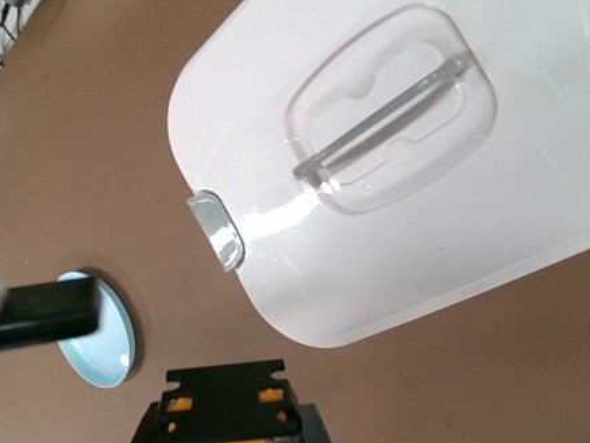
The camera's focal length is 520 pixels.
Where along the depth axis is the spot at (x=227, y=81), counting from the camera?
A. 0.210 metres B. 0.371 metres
B
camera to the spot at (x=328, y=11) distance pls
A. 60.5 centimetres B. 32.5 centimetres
B
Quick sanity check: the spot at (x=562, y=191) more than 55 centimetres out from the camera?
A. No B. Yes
A
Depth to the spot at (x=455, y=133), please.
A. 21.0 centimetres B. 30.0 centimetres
B
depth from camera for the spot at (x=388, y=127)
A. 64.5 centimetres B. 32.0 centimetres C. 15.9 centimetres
B
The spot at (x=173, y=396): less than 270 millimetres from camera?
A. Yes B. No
A
